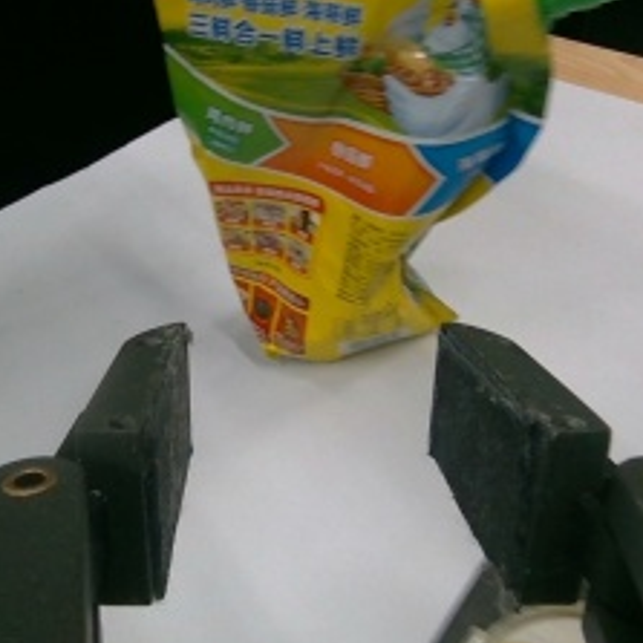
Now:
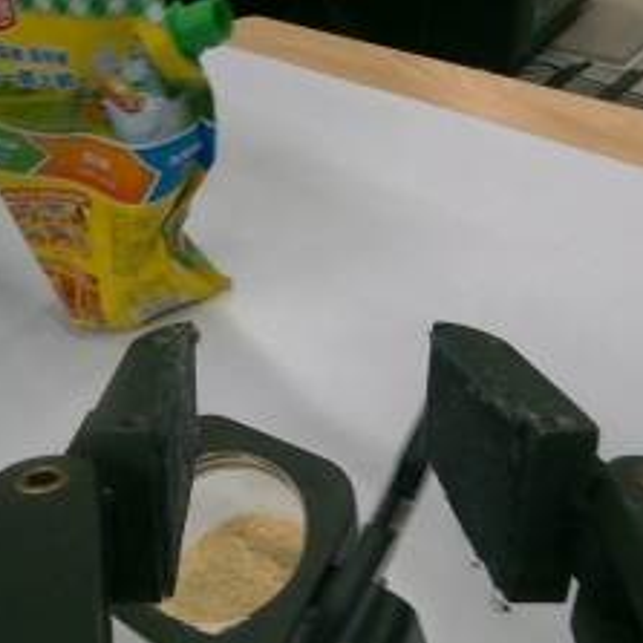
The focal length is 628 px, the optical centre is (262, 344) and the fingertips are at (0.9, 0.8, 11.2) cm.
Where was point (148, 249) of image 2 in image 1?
[385, 272]
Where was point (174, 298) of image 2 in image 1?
[394, 332]
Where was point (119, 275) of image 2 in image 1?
[345, 300]
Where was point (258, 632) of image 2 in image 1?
out of view
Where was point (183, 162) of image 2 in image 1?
[472, 168]
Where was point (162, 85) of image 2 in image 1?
[486, 60]
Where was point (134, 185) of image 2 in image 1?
[401, 192]
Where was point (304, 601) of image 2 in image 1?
out of view
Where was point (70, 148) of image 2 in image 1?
[317, 136]
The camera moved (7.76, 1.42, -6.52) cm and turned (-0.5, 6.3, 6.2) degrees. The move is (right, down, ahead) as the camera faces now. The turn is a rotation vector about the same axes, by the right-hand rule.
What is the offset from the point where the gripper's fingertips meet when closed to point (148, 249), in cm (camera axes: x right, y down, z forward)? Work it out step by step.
Match in image 1: (385, 272)
Lens distortion: small
With the camera's turn undone = (385, 272) rotated by (0.5, -6.3, -6.2) degrees = (306, 259)
Disparity in x = 306 - 148 = 158 px
Pixels from centre = 306 - 262 = 44 px
Depth = (focal length * move right - pixels from centre * move ahead) / disparity = (628 * 7.76 - 44 * (-6.52)) / 158 = (4873.28 - (-286.88)) / 158 = 5160.16 / 158 = 32.7 cm
Right of the camera = (x - centre x) * depth / focal length = (148 - 262) * 32.7 / 628 = -5.9 cm
Down from the camera = (y - centre y) * depth / focal length = (249 - 344) * 32.7 / 628 = -4.9 cm
Offset = (right, down, depth) - fingertips = (-5.9, -4.9, 32.7) - (0.9, 0.8, 11.2) = (-6.8, -5.7, 21.5) cm
Between the fingers? no
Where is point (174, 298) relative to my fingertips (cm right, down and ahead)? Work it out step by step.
Match in image 1: (394, 332)
Lens distortion: small
With the camera's turn undone = (394, 332) rotated by (0.5, -6.3, -6.2) degrees = (321, 317)
Disparity in x = 321 - 174 = 147 px
Pixels from centre = 321 - 262 = 59 px
Depth = (focal length * move right - pixels from centre * move ahead) / disparity = (628 * 7.76 - 59 * (-6.52)) / 147 = (4873.28 - (-384.68)) / 147 = 5257.96 / 147 = 35.8 cm
Right of the camera = (x - centre x) * depth / focal length = (174 - 262) * 35.8 / 628 = -5.0 cm
Down from the camera = (y - centre y) * depth / focal length = (298 - 344) * 35.8 / 628 = -2.6 cm
Offset = (right, down, depth) - fingertips = (-5.0, -2.6, 35.8) - (0.9, 0.8, 11.2) = (-5.9, -3.4, 24.6) cm
Between the fingers? no
